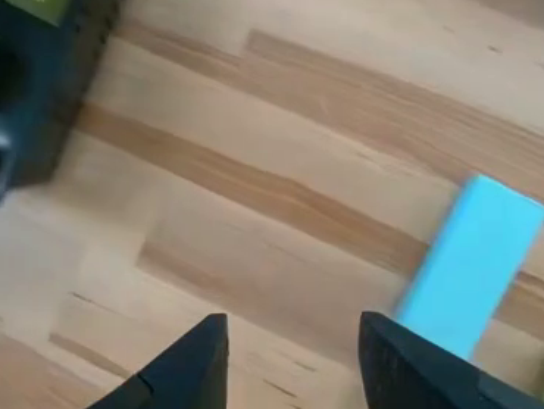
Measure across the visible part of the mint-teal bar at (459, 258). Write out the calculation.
Actual size ≈ 3.1 cm
Edge pixels: (434, 244), (507, 284)
Size in the image = sqrt((507 - 434)^2 + (284 - 244)^2) = 83 px
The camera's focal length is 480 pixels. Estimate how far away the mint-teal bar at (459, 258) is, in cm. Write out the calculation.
Distance from the camera = focal length * actual size / size in the image = 480 * 3.1 / 83 = 17.9 cm
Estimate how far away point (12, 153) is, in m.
0.160
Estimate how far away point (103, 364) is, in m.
0.212
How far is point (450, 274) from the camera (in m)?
0.185
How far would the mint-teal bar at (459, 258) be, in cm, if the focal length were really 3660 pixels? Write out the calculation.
Distance from the camera = focal length * actual size / size in the image = 3660 * 3.1 / 83 = 136.7 cm
